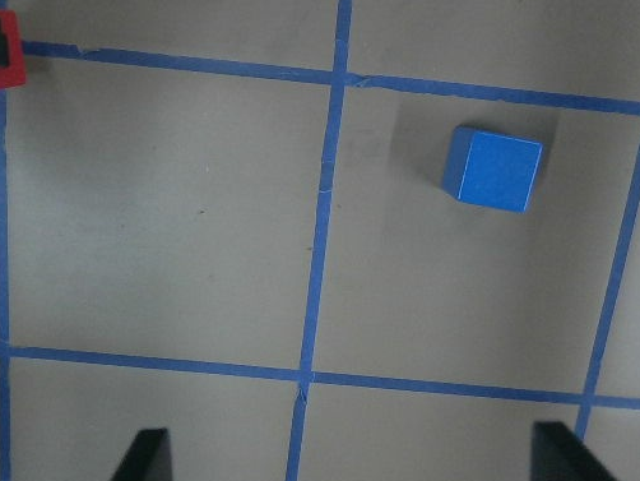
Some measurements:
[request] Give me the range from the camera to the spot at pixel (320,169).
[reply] Approx. 45.0 cm
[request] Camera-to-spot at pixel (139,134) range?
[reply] Approx. 43.8 cm
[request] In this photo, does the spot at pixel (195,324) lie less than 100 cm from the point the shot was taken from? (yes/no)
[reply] Yes
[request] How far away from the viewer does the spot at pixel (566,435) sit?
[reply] Approx. 13.7 cm
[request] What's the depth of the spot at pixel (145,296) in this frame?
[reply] Approx. 47.0 cm
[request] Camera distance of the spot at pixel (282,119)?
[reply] Approx. 43.9 cm
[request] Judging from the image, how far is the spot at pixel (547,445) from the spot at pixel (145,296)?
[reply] Approx. 38.3 cm
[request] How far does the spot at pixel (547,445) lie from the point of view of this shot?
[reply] Approx. 13.8 cm
